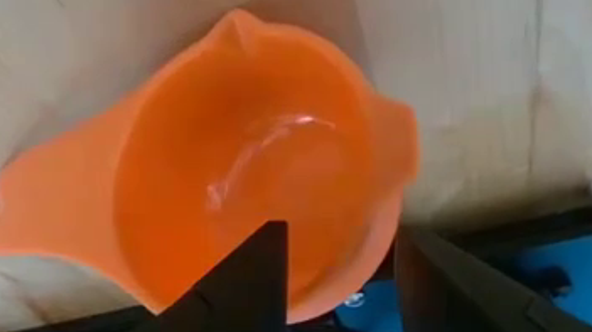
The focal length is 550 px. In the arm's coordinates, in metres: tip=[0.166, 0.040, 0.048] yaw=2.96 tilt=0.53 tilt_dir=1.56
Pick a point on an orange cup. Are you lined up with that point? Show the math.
Orange cup: at (257, 137)
Spot straight below the gripper: (306, 82)
Error right in the image ≈ -0.012 m
Error up in the image ≈ -0.022 m
Image right, in the arm's axes = (cos(yaw), sin(yaw)) = (cos(2.96), sin(2.96)) = (-0.984, 0.181)
Image up, in the arm's axes = (-sin(yaw), cos(yaw)) = (-0.181, -0.984)
Move = error right × image right + error up × image up = -0.012 × (-0.984, 0.181) + (-0.022) × (-0.181, -0.984) = (0.016, 0.019) m
Goal = tip + move = (0.166, 0.040) + (0.016, 0.019) = (0.182, 0.059) m
Length of the move = √(0.016² + 0.019²) = 0.025 m
Lined up (within 0.02 m)? 0.025 ≥ 0.02, so no
